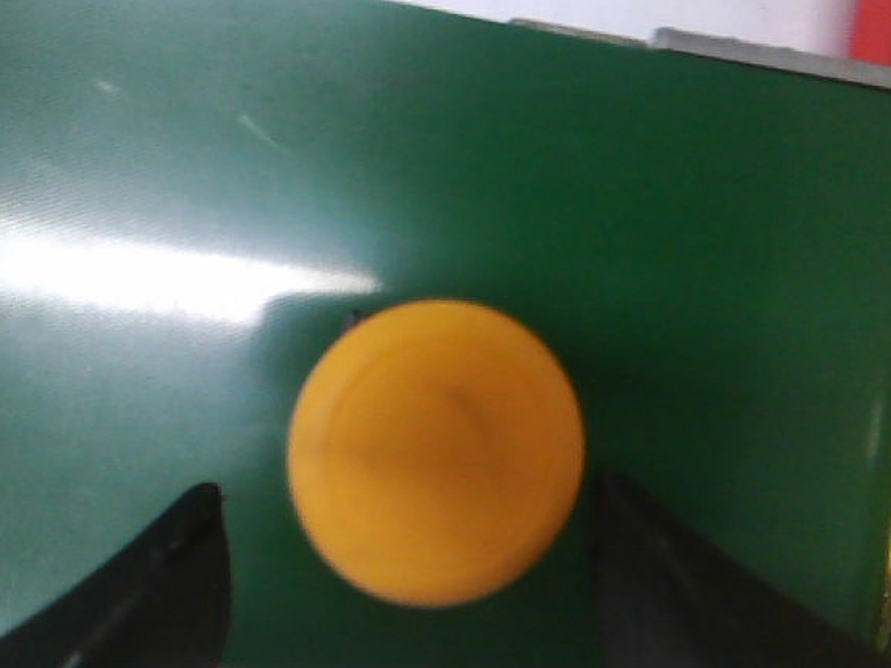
The yellow button near (436, 442) is roughly 5 centimeters across.
The yellow button near (436, 442) has a depth from the camera of 12 centimeters.
